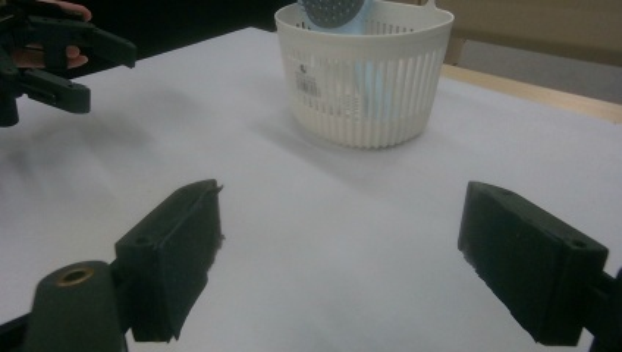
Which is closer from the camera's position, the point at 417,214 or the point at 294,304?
the point at 294,304

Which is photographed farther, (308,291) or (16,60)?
(16,60)

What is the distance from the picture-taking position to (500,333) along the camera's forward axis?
0.163 metres

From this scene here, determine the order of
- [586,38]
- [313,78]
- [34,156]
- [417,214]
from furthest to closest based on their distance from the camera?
[586,38], [34,156], [313,78], [417,214]

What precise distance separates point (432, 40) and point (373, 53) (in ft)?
0.150

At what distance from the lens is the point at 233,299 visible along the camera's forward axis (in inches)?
7.32

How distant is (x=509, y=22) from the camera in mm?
1372

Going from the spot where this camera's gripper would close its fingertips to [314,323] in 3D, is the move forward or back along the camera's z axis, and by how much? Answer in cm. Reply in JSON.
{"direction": "forward", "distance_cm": 6.0}

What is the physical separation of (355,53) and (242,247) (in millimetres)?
161

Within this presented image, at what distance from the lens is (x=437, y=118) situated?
0.332 m

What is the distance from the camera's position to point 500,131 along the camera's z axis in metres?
0.308

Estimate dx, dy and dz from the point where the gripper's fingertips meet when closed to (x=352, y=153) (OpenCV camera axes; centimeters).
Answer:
(3.0, -2.7, 18.2)

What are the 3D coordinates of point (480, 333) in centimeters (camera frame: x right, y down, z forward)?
(8.8, 8.2, 16.3)

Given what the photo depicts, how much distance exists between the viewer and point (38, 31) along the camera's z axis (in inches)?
10.91

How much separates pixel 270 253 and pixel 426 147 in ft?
0.573

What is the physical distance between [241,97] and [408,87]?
22.4 cm

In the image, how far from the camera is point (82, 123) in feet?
1.211

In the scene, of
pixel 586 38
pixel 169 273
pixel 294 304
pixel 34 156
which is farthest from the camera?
pixel 586 38

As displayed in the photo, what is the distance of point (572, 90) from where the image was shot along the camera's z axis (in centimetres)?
178.2

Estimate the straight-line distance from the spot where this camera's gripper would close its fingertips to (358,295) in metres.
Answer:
0.097

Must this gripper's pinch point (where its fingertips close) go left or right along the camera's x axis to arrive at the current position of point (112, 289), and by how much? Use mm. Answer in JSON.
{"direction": "left", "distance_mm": 44}

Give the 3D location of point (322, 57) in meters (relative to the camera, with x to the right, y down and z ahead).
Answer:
(0.009, -0.093, 0.251)

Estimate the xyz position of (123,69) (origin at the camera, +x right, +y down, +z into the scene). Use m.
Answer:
(-0.295, -0.168, 0.502)

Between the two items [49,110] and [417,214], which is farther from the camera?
[49,110]

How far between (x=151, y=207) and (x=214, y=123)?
0.132 m

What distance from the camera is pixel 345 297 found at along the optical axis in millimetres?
184
